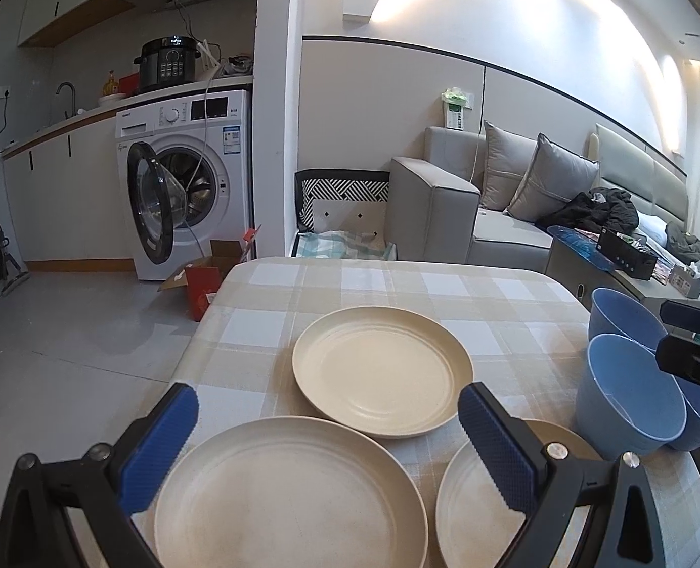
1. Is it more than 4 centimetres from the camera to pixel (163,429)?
yes
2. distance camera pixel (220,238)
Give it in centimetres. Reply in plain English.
In this image, the depth of pixel (220,238) is roughly 121 centimetres.
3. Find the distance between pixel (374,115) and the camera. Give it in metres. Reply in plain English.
Measured from the camera, pixel (374,115) is 1.52 metres away.
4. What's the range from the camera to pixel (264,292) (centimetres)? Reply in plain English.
The distance between the lens and pixel (264,292) is 47 centimetres.
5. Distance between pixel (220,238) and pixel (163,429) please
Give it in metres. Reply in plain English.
The actual distance between pixel (220,238) and pixel (163,429) is close to 1.26 metres.
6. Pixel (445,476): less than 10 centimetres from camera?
no
